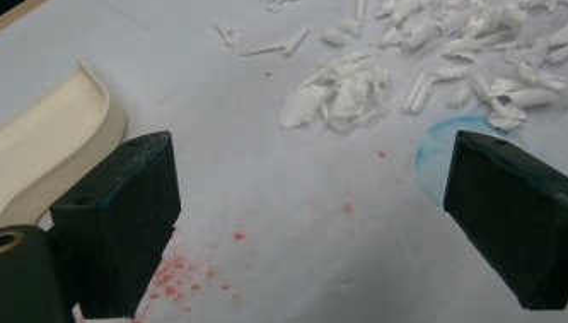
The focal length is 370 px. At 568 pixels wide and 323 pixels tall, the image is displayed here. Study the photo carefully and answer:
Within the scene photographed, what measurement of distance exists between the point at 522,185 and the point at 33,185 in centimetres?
19.3

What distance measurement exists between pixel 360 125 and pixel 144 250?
113 mm

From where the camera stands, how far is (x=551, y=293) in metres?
0.073

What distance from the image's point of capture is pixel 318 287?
0.130 metres

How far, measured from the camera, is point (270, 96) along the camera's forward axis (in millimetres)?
196

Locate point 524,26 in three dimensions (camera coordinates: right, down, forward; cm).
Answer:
(11.6, -6.5, 17.7)

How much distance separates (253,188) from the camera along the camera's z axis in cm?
16.3

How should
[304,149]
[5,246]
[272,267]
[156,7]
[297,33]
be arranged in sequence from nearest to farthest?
[5,246]
[272,267]
[304,149]
[297,33]
[156,7]

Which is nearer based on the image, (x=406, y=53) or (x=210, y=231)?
(x=210, y=231)

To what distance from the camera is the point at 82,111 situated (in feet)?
0.750

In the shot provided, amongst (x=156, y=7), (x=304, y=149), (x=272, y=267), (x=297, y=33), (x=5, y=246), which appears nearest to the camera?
(x=5, y=246)

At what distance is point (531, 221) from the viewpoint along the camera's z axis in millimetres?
75

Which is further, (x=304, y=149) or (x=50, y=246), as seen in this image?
(x=304, y=149)

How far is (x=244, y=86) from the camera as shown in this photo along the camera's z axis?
0.206 metres

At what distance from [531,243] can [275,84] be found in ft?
0.490

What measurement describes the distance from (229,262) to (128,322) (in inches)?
1.74

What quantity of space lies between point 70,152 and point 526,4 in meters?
0.236

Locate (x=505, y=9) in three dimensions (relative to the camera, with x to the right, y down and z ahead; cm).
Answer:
(11.0, -7.5, 18.2)

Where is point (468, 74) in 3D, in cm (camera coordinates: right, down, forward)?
(8.5, -4.0, 16.9)

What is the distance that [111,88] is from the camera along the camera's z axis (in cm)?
23.9

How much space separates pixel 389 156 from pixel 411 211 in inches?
1.07

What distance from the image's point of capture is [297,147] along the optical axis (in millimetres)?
171

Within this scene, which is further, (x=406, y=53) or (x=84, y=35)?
(x=84, y=35)
